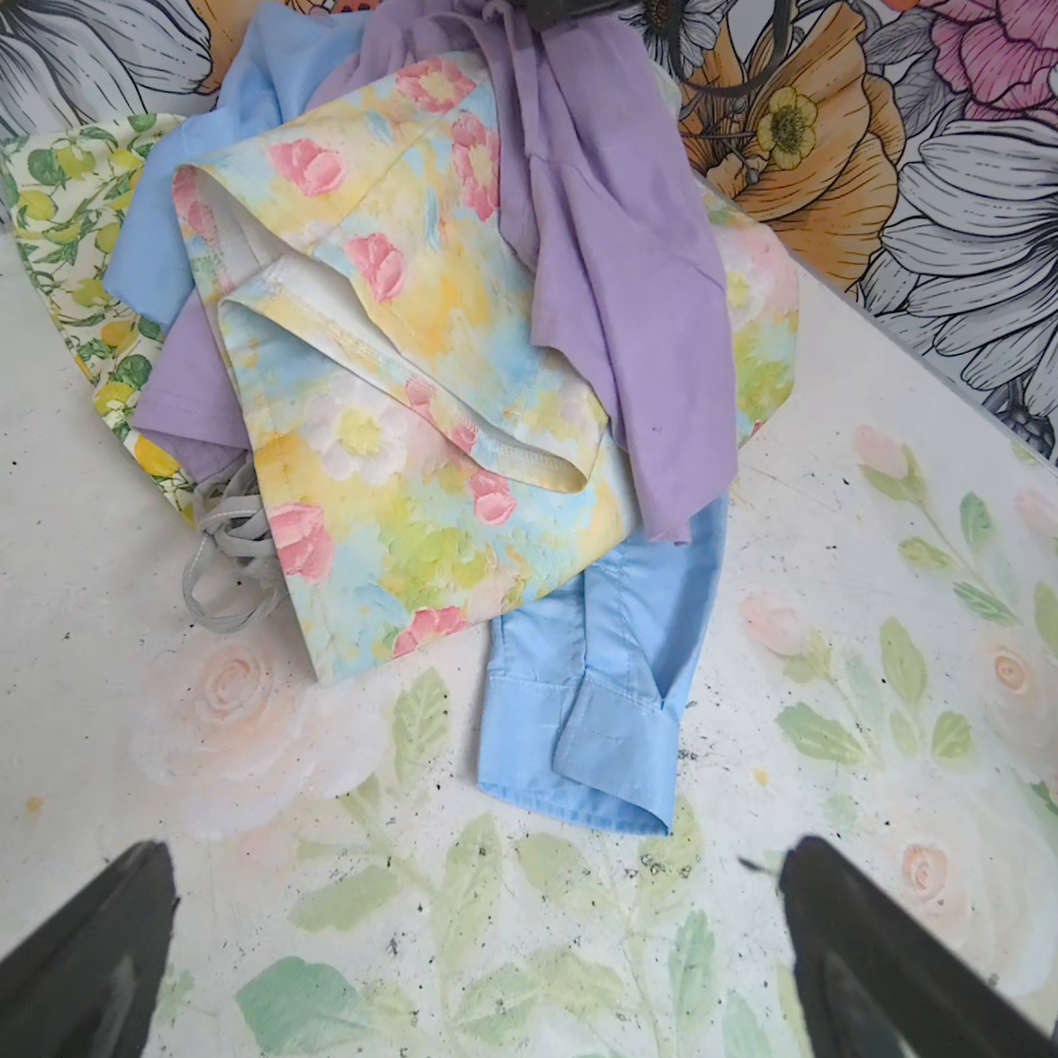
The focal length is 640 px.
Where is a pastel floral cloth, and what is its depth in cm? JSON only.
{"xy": [444, 472], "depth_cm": 31.4}
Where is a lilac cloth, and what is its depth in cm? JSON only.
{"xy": [191, 416], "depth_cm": 32.5}
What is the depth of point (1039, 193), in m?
0.499
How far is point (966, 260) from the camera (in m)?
0.554
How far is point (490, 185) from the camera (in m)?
0.357
